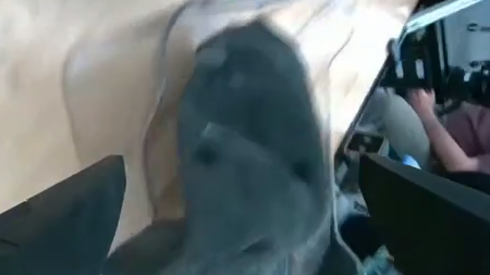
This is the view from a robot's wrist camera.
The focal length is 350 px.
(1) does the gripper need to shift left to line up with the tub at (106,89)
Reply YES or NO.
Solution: YES
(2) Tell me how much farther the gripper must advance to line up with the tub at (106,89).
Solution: approximately 0.116 m
